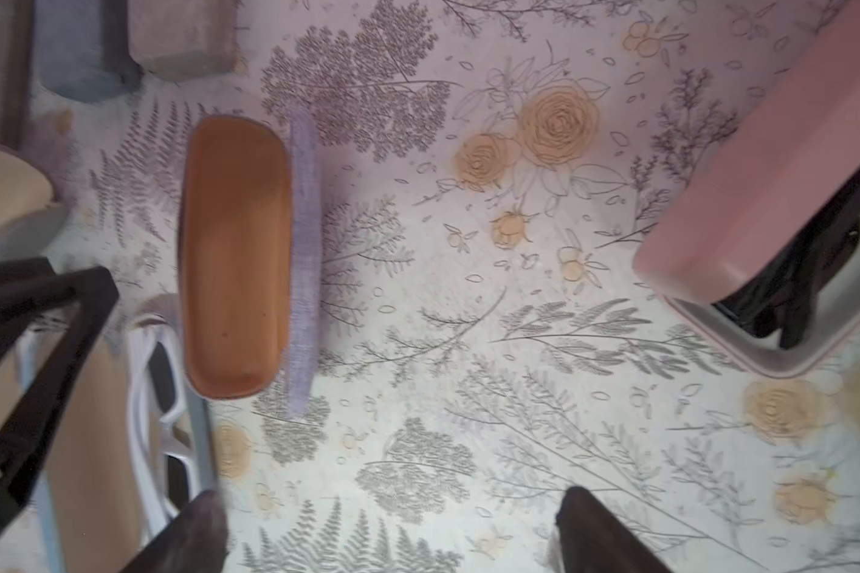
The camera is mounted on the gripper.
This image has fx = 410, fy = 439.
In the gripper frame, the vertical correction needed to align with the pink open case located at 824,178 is 0.061 meters up.
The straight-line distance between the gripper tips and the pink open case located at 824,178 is 0.154 meters.
